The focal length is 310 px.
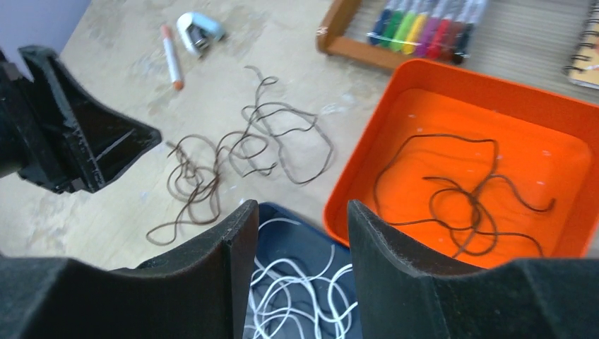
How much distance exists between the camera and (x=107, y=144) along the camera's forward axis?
0.785ft

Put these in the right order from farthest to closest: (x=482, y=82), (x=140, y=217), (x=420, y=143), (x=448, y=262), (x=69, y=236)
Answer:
(x=69, y=236) > (x=140, y=217) > (x=420, y=143) > (x=482, y=82) > (x=448, y=262)

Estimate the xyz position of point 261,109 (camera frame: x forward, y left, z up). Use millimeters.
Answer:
(392, 56, 84)

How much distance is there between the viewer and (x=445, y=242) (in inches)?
11.35

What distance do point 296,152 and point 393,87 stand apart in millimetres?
129

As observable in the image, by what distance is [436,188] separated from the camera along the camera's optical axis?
0.993 feet

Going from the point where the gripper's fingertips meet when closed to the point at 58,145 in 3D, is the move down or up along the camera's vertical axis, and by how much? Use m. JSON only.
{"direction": "up", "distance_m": 0.035}

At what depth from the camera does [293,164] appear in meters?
0.359

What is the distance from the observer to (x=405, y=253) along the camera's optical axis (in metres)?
0.082

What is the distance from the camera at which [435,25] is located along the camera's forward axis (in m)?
0.311

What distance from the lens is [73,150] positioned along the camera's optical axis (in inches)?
8.10

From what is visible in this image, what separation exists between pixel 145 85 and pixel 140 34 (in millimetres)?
103

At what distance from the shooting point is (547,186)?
27.4 cm

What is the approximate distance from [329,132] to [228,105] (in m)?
0.148

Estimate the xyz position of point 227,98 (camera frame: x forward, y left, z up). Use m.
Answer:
(0.414, 0.106, 0.103)

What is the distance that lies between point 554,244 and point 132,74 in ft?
1.906

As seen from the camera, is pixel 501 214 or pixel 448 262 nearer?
pixel 448 262

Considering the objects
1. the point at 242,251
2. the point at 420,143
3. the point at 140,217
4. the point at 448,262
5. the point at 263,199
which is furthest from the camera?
the point at 140,217

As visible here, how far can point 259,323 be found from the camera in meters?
0.320

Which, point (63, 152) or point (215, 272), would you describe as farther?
point (63, 152)

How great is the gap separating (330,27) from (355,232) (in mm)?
295

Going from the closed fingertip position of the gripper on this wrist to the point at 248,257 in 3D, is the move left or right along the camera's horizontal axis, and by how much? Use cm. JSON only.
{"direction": "left", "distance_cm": 2.0}

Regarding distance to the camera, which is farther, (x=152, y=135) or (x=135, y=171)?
(x=135, y=171)

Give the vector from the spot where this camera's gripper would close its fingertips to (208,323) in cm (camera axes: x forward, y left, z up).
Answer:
(-7.8, 2.1, -2.0)

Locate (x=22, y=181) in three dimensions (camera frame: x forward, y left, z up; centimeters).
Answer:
(50.0, 46.7, -1.1)

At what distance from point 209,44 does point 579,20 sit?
437 millimetres

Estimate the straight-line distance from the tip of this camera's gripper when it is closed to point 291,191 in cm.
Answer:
20.2
